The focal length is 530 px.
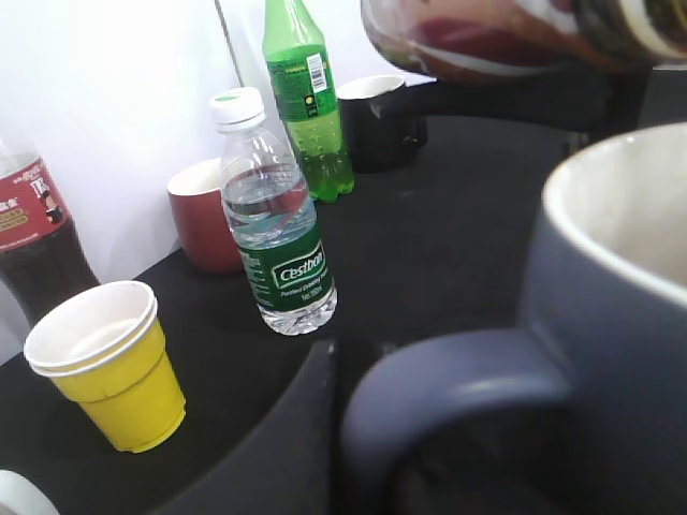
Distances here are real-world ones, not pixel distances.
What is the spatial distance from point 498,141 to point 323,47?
0.223m

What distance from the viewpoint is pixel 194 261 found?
46.2 centimetres

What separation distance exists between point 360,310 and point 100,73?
0.299 meters

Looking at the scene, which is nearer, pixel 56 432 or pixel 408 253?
pixel 56 432

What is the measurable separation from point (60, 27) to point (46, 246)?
191 mm

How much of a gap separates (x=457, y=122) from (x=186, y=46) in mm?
336

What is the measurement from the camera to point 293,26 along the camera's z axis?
0.490 meters

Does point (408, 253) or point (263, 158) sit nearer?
point (263, 158)

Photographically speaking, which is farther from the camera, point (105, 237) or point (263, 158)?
point (105, 237)

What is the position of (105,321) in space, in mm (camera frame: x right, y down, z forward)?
(-144, 50, 323)

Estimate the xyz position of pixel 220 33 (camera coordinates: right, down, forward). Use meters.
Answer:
(-0.126, -0.211, 0.544)

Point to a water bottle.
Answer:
(274,237)

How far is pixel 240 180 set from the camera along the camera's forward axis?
1.062ft

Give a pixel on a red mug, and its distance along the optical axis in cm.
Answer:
(205, 215), 43.6 cm

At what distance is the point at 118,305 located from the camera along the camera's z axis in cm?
32.0

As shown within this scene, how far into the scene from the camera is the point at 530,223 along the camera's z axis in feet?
1.409

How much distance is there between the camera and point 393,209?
49.9cm

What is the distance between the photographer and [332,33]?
670mm

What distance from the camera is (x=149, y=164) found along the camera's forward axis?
497 millimetres
